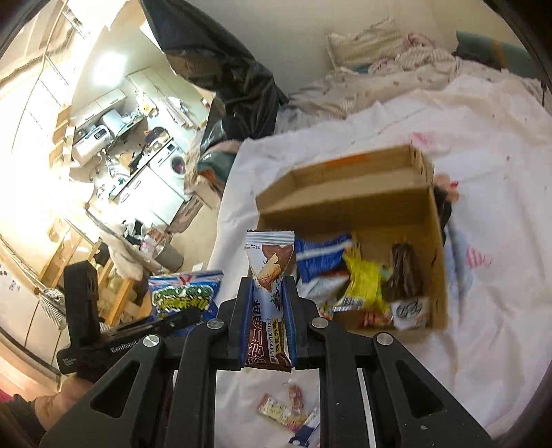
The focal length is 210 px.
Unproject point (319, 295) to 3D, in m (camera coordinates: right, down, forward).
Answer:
(0.079, 0.100, 0.302)

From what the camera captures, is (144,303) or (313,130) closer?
(313,130)

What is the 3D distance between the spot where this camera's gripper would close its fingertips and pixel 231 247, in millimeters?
430

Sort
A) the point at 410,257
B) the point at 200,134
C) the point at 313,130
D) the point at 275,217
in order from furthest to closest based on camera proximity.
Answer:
the point at 200,134
the point at 313,130
the point at 275,217
the point at 410,257

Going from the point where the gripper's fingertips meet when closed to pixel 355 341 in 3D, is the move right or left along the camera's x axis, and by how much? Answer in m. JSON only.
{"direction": "right", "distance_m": 0.034}

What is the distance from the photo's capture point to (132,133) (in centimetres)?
250.4

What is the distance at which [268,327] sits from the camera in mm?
109

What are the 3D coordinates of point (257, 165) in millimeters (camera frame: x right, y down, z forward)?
(-31, -203, 661)

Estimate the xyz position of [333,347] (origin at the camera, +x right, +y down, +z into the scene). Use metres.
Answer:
(0.023, 0.041, 0.063)

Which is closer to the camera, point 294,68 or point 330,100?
point 330,100

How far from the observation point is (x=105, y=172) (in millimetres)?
2195

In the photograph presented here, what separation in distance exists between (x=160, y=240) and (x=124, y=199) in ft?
2.32

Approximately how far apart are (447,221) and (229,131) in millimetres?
709

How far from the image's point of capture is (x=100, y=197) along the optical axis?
77.14 inches

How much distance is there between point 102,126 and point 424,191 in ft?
10.97

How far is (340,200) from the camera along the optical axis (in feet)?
0.95

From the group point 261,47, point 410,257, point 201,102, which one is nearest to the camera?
point 410,257

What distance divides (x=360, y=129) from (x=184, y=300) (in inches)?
29.19

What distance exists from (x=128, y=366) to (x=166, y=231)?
2.69 meters

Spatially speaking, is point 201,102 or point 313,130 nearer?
point 313,130

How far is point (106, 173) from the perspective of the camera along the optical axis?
7.219 ft

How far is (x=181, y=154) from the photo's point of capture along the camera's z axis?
2804 mm

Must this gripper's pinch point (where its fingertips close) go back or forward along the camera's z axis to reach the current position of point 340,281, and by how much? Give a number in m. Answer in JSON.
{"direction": "forward", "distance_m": 0.171}

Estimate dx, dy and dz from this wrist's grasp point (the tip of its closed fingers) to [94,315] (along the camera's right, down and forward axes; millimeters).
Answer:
(-177, 52, 21)

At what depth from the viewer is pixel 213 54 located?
78.6cm

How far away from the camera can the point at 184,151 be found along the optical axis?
284.6 centimetres

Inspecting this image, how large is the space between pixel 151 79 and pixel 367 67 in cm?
308.6
